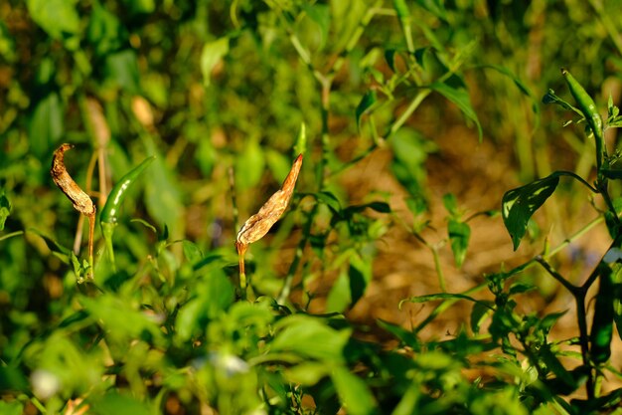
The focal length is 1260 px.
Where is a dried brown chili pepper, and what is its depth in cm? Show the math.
Location: (265, 217)
Edge pixels: (239, 284), (301, 154)
Apparent span = √((301 - 239)² + (284 - 154)²) = 144 px
Physical span ≈ 6.5 cm
Distance = focal length × physical span / apparent span = 1260 × 6.5 / 144 = 56.9 cm
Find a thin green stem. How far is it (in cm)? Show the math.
Location: (409, 110)
Edge pixels: (388, 135), (427, 90)
Apparent span = √((427 - 388)² + (135 - 90)²) = 60 px
Physical span ≈ 3.6 cm
Distance = focal length × physical span / apparent span = 1260 × 3.6 / 60 = 75.6 cm
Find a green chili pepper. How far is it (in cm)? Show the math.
Location: (116, 204)
Edge pixels: (112, 268), (147, 157)
Apparent span = √((147 - 112)² + (268 - 157)²) = 116 px
Physical span ≈ 5.6 cm
Distance = focal length × physical span / apparent span = 1260 × 5.6 / 116 = 60.8 cm
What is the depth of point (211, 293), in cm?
53.5
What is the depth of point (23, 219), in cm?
95.4
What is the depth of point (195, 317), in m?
0.53
